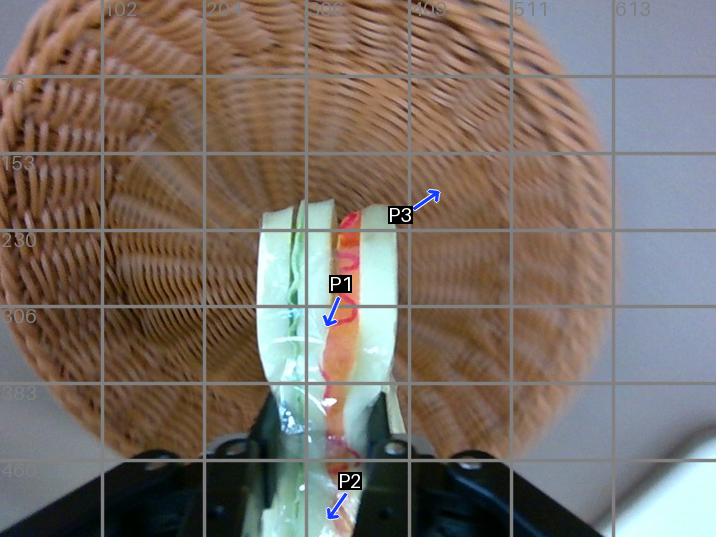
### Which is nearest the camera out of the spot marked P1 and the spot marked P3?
the spot marked P1

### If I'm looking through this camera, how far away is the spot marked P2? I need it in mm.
139 mm

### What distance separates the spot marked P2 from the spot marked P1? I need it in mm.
62 mm

